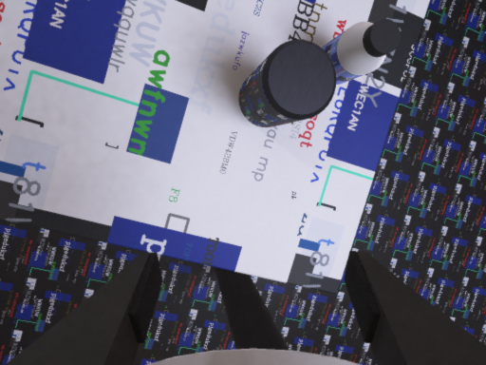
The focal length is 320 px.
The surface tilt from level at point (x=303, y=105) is 0°.
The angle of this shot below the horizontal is 78°.
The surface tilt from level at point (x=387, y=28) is 0°.
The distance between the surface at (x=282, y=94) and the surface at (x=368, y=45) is 4.0 in.
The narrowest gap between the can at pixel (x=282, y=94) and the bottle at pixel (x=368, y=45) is 1.4 in.
